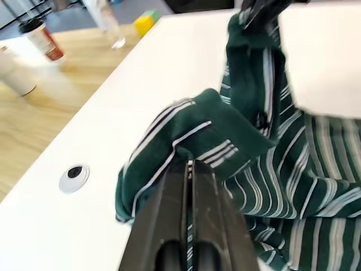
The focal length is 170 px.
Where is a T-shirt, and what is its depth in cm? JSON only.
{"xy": [214, 142], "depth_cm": 10.5}
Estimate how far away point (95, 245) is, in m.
0.244
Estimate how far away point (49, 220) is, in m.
0.280
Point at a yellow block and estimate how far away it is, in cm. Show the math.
Pixel: (148, 18)
Edges: (136, 31), (157, 11)
Span in pixels = sqrt((157 - 136)**2 + (31 - 11)**2) = 29 px
Physical span ~ 9.9 cm
Depth = focal length * physical span / span in pixels = 170 * 9.9 / 29 = 58.0 cm
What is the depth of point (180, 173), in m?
0.084
